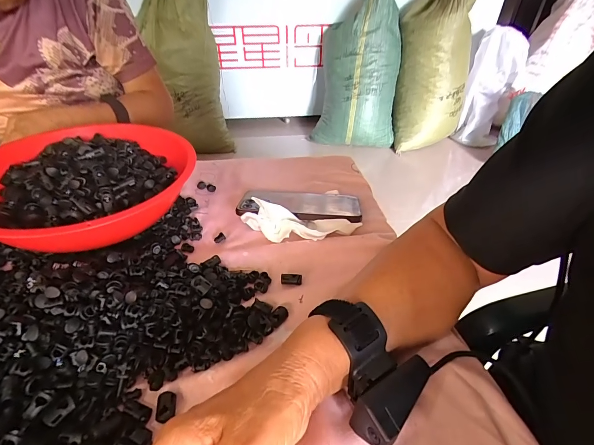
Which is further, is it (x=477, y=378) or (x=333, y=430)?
(x=477, y=378)

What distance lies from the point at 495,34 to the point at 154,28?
1.581 meters

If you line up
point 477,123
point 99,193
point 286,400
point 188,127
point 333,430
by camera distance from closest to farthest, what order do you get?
1. point 286,400
2. point 333,430
3. point 99,193
4. point 188,127
5. point 477,123

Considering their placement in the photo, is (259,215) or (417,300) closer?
(417,300)

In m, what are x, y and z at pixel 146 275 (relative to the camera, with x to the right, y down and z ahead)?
(-0.153, 0.054, 0.325)

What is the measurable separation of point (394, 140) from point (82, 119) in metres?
1.494

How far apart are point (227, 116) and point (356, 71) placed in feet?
2.389

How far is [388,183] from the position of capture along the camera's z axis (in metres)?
1.689

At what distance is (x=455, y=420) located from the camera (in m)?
0.244

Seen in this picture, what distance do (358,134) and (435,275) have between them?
1466 millimetres

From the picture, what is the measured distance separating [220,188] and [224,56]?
4.954 feet

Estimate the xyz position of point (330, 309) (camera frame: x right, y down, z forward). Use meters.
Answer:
(0.026, 0.068, 0.251)

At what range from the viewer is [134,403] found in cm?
24.6

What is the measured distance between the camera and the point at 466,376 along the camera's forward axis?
0.270 metres

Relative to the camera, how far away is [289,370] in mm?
204

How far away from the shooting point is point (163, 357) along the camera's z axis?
0.270m

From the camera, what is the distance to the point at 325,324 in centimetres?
23.6

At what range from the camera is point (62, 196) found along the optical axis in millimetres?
331

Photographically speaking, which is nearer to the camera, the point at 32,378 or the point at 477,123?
the point at 32,378

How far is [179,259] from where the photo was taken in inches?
14.07

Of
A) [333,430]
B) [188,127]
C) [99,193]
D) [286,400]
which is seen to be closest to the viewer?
[286,400]

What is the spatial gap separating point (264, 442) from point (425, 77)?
5.704ft

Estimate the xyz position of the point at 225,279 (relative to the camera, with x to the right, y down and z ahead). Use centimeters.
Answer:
(-7.4, 5.9, 32.9)
